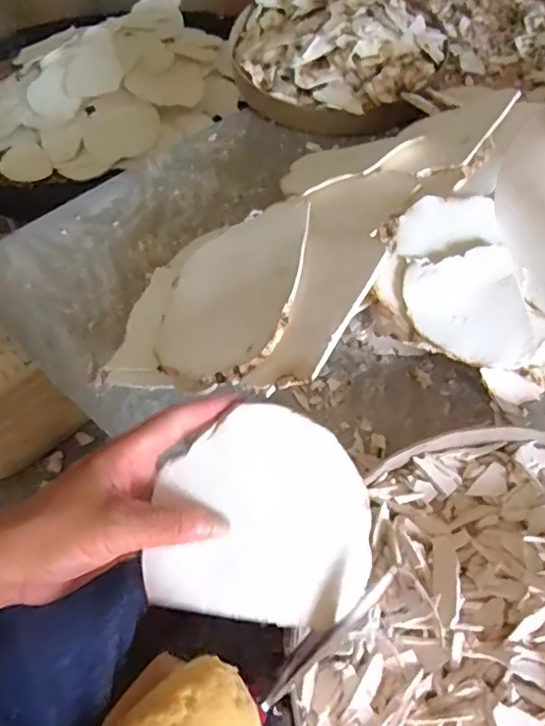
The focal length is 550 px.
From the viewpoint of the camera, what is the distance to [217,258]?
1.604 feet

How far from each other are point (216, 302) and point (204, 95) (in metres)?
0.839

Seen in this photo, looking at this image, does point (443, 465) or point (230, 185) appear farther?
point (230, 185)

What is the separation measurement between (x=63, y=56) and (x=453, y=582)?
1.277 m

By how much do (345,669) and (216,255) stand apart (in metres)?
0.338

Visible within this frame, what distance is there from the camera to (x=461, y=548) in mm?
373

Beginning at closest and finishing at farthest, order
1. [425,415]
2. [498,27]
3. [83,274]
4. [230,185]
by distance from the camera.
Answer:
1. [425,415]
2. [83,274]
3. [230,185]
4. [498,27]

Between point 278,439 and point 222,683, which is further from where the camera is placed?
point 278,439

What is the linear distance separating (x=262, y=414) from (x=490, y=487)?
18.9 centimetres

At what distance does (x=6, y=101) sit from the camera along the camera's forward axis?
120.7 cm

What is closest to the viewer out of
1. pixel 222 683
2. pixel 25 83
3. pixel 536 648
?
pixel 222 683

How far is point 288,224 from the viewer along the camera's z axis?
18.43 inches

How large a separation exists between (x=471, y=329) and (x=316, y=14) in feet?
1.704

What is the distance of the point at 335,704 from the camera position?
0.322m

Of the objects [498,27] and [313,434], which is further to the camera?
[498,27]

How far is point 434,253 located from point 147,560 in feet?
1.021

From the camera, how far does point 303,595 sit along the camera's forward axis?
290 millimetres

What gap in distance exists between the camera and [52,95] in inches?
45.96

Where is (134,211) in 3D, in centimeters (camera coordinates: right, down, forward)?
(-15.9, -17.5, 63.2)

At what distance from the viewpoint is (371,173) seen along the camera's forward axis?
50.1 cm

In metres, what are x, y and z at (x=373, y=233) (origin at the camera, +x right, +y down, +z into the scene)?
(0.083, -0.107, 0.449)

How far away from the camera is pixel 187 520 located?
0.286 meters

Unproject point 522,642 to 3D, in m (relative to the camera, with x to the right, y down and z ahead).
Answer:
(0.146, 0.162, 0.319)
